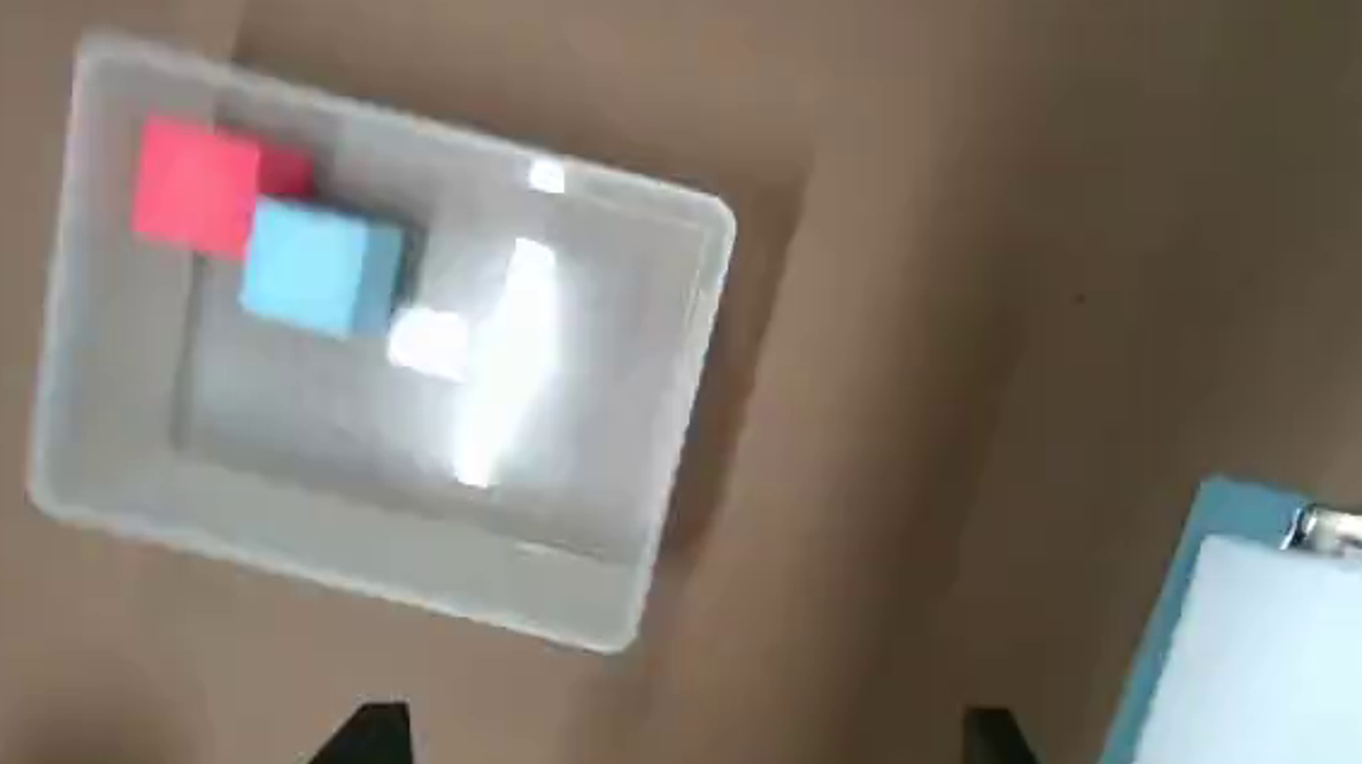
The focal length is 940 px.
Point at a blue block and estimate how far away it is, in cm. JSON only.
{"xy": [321, 266], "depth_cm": 49.9}
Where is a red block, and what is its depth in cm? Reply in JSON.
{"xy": [203, 177], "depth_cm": 49.1}
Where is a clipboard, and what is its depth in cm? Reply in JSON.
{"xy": [1324, 651], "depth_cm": 59.3}
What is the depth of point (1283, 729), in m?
0.603
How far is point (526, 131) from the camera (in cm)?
54.4
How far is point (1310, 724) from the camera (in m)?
0.602
